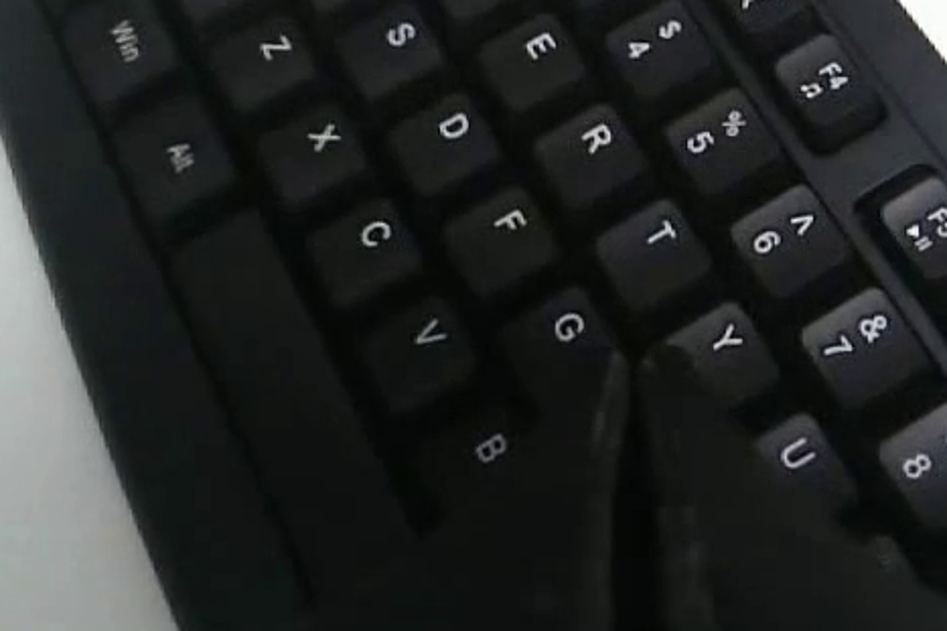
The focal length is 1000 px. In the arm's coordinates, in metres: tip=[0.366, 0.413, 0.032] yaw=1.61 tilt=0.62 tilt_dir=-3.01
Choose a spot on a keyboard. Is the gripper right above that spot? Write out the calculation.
Keyboard: pixel (455, 132)
Spot straight below the gripper: (633, 470)
Offset right in the image ≈ -0.029 m
Offset up in the image ≈ 0.052 m
Image right, in the arm's axes = (cos(yaw), sin(yaw)) = (cos(1.61), sin(1.61)) = (-0.039, 0.999)
Image up, in the arm's axes = (-sin(yaw), cos(yaw)) = (-0.999, -0.039)
Move = offset right × image right + offset up × image up = -0.029 × (-0.039, 0.999) + 0.052 × (-0.999, -0.039) = (-0.051, -0.031) m
Target = tip + move = (0.366, 0.413) + (-0.051, -0.031) = (0.315, 0.382) m
Distance to move = √((-0.051)² + (-0.031)²) = 0.060 m
Lined up (within 0.02 m)? 0.060 ≥ 0.02, so no
